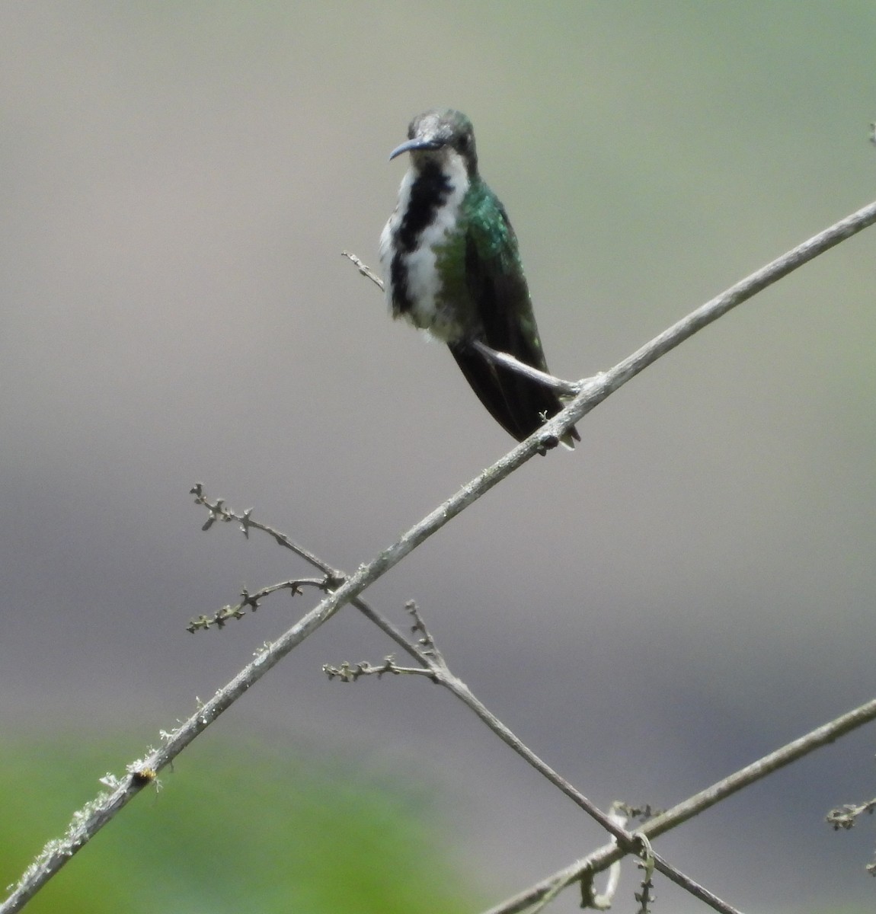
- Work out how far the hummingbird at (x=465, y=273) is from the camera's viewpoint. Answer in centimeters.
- about 38.4 cm
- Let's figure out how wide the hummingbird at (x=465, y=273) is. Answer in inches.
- about 1.3 in
